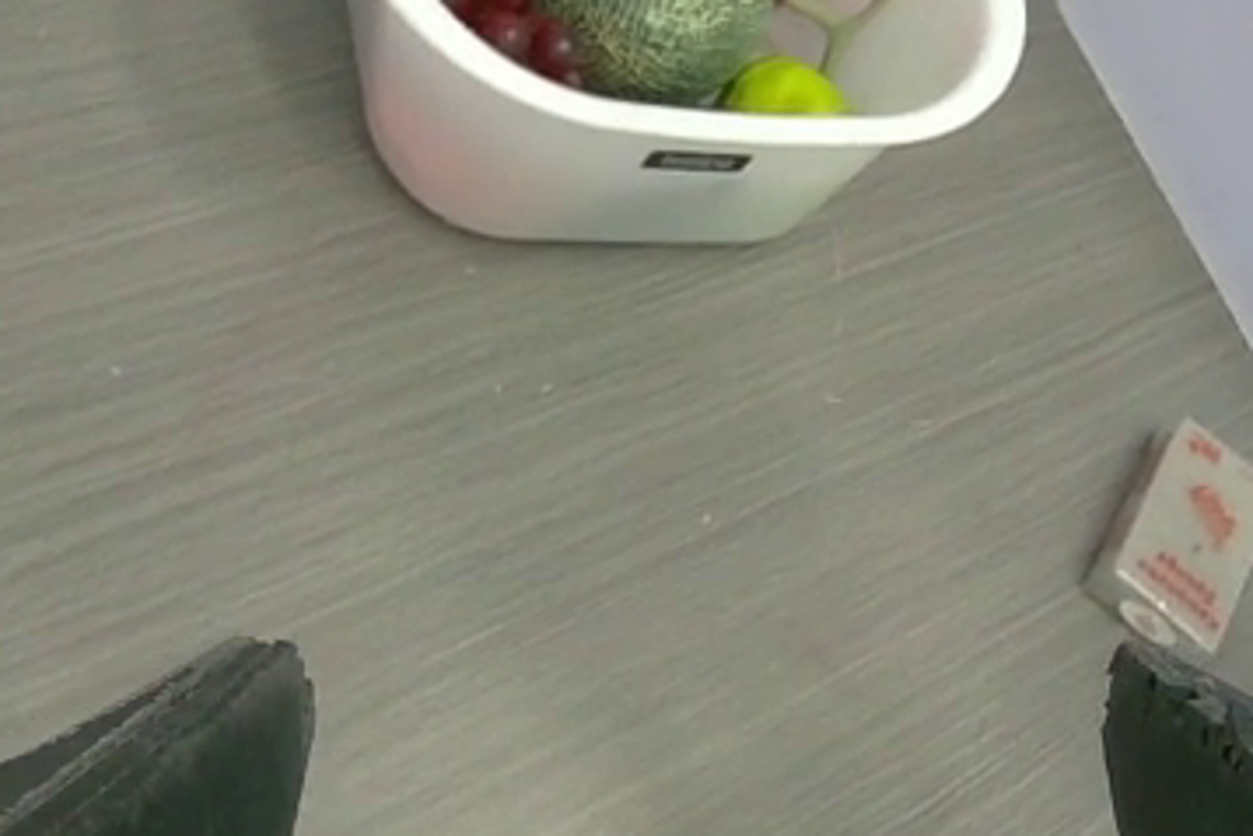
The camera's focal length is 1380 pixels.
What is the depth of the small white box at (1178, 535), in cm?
72.8
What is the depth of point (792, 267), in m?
0.68
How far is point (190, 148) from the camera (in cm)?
57.8
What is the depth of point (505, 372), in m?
0.60
